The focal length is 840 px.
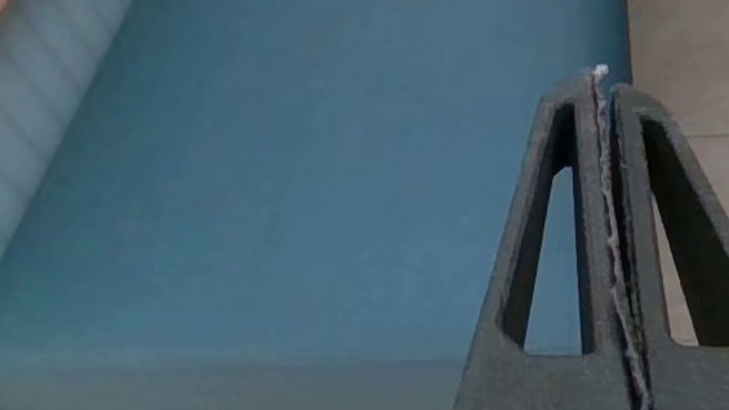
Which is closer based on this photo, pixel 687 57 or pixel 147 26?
pixel 147 26

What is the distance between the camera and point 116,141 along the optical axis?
0.798 metres

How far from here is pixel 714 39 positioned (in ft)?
4.039

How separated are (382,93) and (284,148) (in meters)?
0.097

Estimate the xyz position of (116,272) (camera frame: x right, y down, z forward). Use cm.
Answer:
(-18.8, 5.0, 70.8)

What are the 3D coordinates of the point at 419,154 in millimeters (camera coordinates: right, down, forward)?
(47, -43, 696)

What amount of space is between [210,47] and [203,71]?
3.5 cm

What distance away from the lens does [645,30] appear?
4.183 feet

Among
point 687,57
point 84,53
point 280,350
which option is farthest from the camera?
point 687,57

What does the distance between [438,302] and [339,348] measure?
76mm

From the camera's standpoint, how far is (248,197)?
71.5 centimetres

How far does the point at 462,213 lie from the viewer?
0.652m

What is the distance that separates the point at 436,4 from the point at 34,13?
0.363 metres

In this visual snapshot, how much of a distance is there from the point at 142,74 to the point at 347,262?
1.064 ft

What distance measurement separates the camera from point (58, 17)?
83.6 centimetres

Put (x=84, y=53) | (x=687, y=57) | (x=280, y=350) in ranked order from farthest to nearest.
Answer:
(x=687, y=57)
(x=84, y=53)
(x=280, y=350)

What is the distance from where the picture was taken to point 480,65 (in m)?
0.736

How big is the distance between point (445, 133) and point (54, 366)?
346 millimetres

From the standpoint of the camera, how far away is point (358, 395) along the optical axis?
65.8cm

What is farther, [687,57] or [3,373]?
[687,57]

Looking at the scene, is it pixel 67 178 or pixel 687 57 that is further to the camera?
pixel 687 57

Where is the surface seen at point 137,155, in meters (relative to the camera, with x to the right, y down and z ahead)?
(-0.193, -0.046, 0.779)

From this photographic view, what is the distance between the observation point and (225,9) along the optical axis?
0.875 meters
